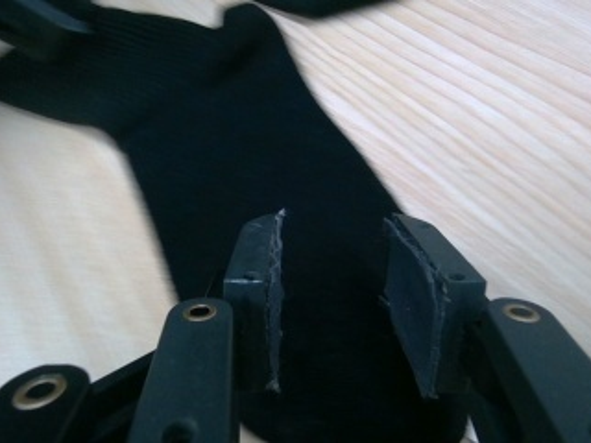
When you look at this photo, can you tell me which of the two, the spot at pixel column 442, row 320 or the spot at pixel column 119, row 296, is positioned farther away from the camera that took it? The spot at pixel column 119, row 296, I'd say.
When you look at this photo, can you tell me which of the two, the spot at pixel column 486, row 205 or the spot at pixel column 252, row 119, is positioned farther away from the camera that took it? The spot at pixel column 252, row 119, I'd say.
When you look at this photo, can you tell me which of the two, the spot at pixel column 379, row 30 or the spot at pixel column 416, row 316, is positioned farther away from the camera that took it? The spot at pixel column 379, row 30, I'd say.
distance from camera to the spot at pixel column 442, row 107? The camera is 16.1 centimetres from the spot at pixel column 442, row 107.
Report the point-to-point distance between the spot at pixel column 416, row 316 and the spot at pixel column 252, row 119. Around 11.4 centimetres.
Estimate the true distance between the spot at pixel column 442, row 320 and the spot at pixel column 486, row 205. Around 8.1 centimetres, point to point.
